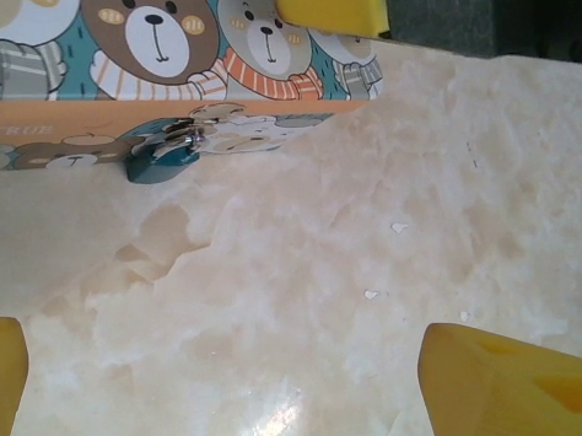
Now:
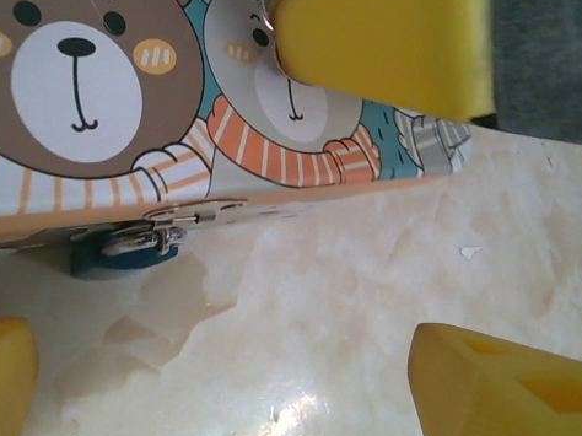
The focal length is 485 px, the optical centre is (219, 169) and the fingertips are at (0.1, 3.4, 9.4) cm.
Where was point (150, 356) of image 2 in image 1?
[146, 273]
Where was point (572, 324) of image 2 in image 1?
[487, 292]
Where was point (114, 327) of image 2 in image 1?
[122, 250]
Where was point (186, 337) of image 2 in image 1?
[172, 262]
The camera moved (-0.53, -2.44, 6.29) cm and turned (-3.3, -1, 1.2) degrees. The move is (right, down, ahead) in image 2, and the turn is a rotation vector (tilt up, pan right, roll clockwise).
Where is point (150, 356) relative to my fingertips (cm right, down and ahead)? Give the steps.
Same point in image 1: (146, 273)
Lens distortion: small
With the camera's turn undone = (146, 273) rotated by (3.3, 1, -1.2) degrees = (157, 245)
Shift in y = 245 - 356 = -111 px
Pixels from centre = 245 - 169 = 76 px
Depth = (focal length * move down - pixels from centre * move ahead) / shift = (485 * (-2.44) - 76 * 6.29) / (-111) = (-1183.4 - 478.04) / (-111) = -1661.44 / (-111) = 15.0 cm
Right of the camera = (x - centre x) * depth / focal length = (150 - 219) * 15.0 / 485 = -2.1 cm
Down from the camera = (y - centre y) * depth / focal length = (356 - 169) * 15.0 / 485 = 5.8 cm
Offset = (right, down, depth) - fingertips = (-2.1, 5.8, 15.0) - (0.1, 3.4, 9.4) = (-2.2, 2.4, 5.6) cm
Between the fingers? no
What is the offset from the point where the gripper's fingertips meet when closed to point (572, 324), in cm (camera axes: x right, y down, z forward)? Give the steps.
Same point in image 1: (487, 292)
Lens distortion: small
With the camera's turn undone = (487, 292) rotated by (3.3, 1, -1.2) degrees = (497, 258)
Shift in x = 497 - 572 = -75 px
Pixels from centre = 497 - 219 = 278 px
Depth = (focal length * move right - pixels from centre * move ahead) / shift = (485 * (-0.53) - 278 * 6.29) / (-75) = (-257.05 - 1748.62) / (-75) = -2005.67 / (-75) = 26.7 cm
Right of the camera: about 19.8 cm
Down from the camera: about 8.7 cm
Offset = (right, down, depth) - fingertips = (19.8, 8.7, 26.7) - (0.1, 3.4, 9.4) = (19.7, 5.3, 17.3) cm
Between the fingers? no
